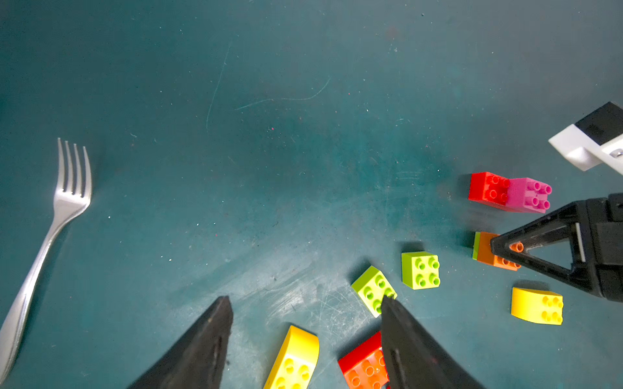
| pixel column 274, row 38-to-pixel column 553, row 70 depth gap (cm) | 6.7 |
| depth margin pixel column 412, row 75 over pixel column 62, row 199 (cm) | 7.2 |
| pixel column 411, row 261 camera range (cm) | 23.2 |
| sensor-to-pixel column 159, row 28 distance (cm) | 21.1 |
